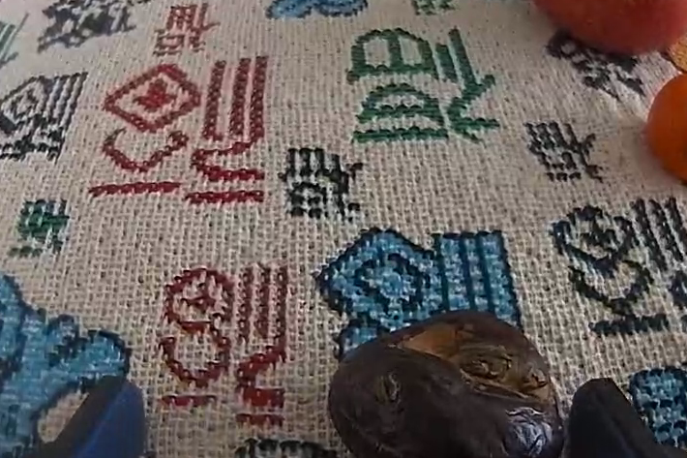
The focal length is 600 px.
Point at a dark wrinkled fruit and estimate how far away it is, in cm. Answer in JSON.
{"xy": [443, 404], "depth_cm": 9.2}
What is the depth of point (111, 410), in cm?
9.5
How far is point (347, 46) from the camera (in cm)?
18.8
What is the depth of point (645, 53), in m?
0.182
